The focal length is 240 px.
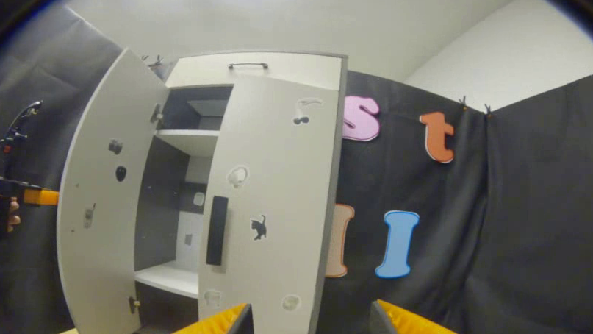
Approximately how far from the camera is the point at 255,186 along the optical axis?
1.654 feet

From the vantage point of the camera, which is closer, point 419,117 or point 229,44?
point 419,117

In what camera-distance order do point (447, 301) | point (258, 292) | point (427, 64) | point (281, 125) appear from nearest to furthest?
point (258, 292) → point (281, 125) → point (447, 301) → point (427, 64)

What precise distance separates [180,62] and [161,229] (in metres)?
0.61

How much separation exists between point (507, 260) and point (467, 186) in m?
0.43

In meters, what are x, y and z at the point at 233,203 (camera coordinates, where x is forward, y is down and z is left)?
(0.491, 0.086, 0.138)

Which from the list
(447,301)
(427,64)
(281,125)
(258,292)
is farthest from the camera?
(427,64)

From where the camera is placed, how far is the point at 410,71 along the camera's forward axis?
7.423ft

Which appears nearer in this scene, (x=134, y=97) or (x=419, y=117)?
(x=134, y=97)

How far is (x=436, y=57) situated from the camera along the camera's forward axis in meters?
1.79

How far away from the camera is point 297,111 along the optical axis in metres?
0.56

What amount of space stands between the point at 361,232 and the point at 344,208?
0.409 feet

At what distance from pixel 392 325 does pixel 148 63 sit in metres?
1.41

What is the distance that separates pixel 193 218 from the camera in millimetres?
780

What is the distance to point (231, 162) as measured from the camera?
517 millimetres

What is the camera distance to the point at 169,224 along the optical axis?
709 mm

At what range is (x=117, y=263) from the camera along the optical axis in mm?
401

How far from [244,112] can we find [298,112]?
0.13m

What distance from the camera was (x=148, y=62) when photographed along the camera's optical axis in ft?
3.15

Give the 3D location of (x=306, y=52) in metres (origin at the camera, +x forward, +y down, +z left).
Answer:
(0.641, -0.399, -0.023)

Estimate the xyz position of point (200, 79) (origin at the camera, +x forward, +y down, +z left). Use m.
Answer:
(0.612, -0.304, 0.277)

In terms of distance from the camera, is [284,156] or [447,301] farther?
[447,301]

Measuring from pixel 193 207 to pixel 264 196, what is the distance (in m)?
0.43
